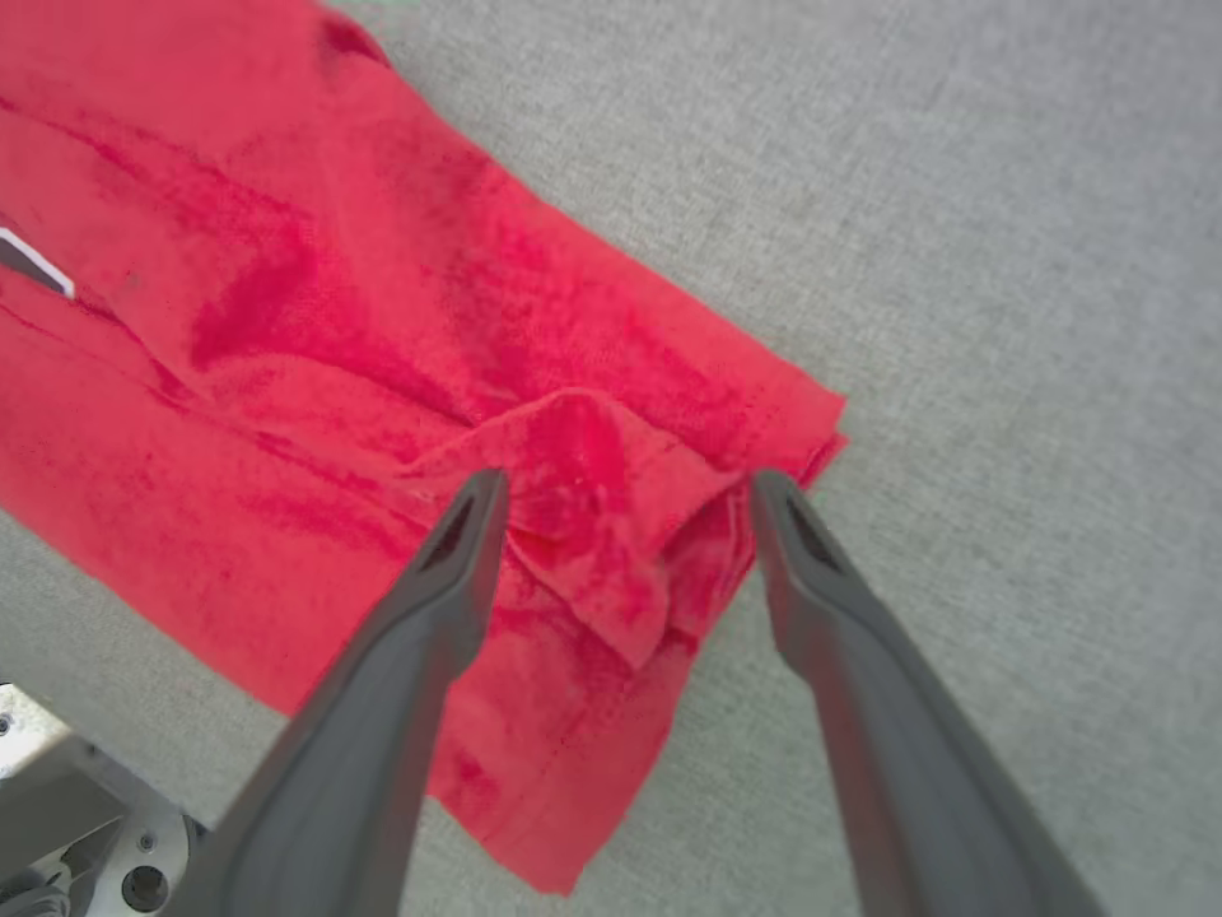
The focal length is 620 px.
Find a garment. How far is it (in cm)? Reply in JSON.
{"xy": [270, 320], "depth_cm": 14.9}
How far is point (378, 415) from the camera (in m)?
0.144
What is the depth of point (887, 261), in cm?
15.1
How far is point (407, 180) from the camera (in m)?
0.144
